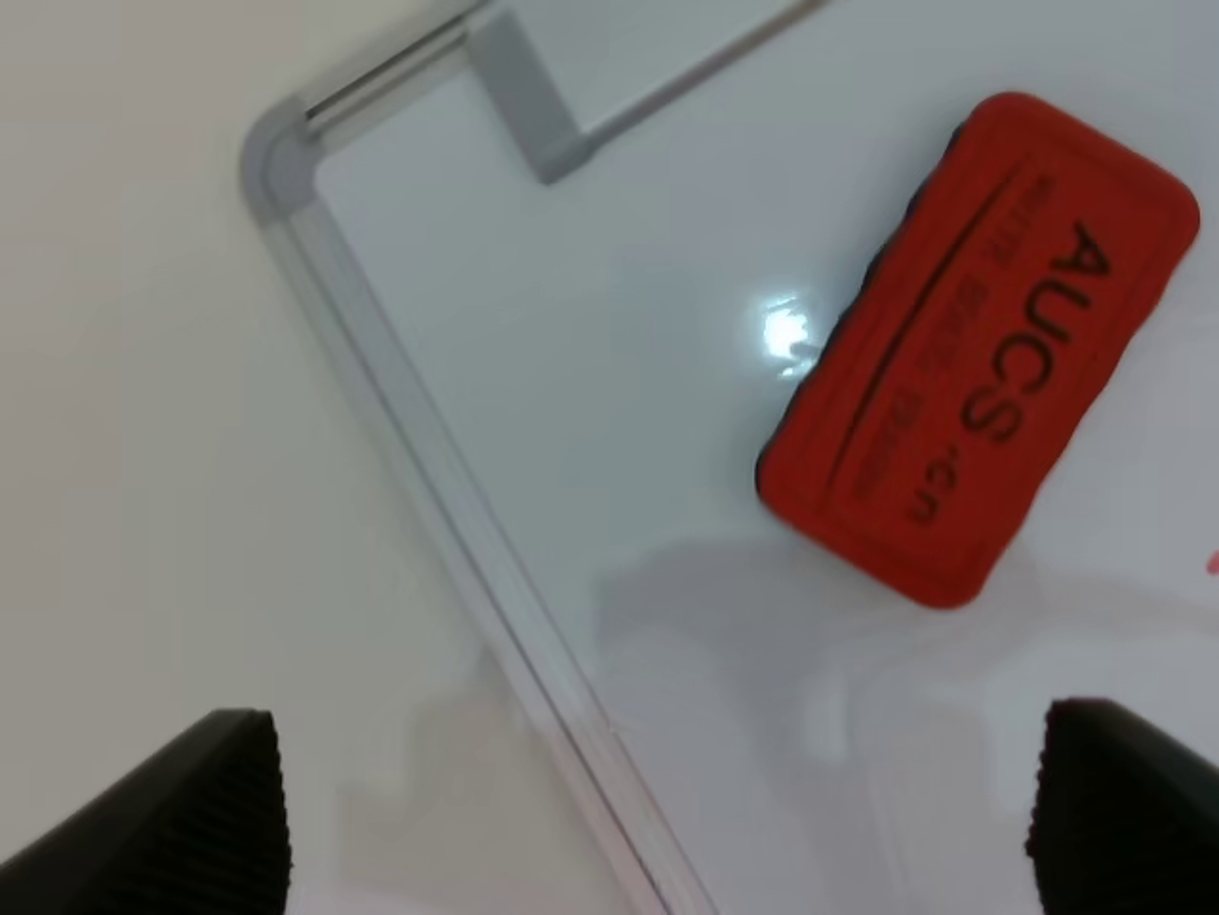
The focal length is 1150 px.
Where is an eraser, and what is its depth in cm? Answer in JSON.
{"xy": [983, 342], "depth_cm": 24.5}
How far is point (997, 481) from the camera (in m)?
0.245
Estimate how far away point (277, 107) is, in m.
0.279
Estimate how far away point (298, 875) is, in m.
0.275
